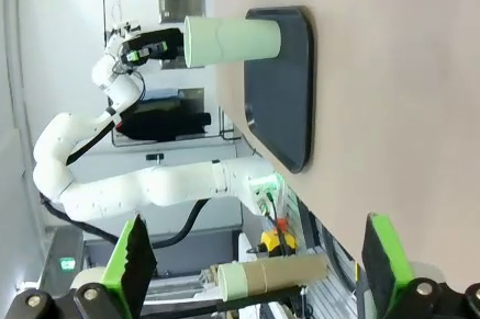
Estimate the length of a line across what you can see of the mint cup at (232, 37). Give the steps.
Physical size ≈ 7.2 cm
Endpoints: (232, 19), (232, 61)
Apparent size = 61 − 19 = 42 px
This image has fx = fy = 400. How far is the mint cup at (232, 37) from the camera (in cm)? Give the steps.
Distance = focal length × physical size ÷ apparent size = 400 × 7.2 ÷ 42 = 68.6 cm
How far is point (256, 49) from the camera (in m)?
0.66
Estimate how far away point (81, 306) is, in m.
0.09
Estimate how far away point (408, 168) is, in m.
0.37
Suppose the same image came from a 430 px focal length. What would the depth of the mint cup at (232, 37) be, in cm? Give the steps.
Distance = focal length × physical size ÷ apparent size = 430 × 7.2 ÷ 42 = 73.7 cm
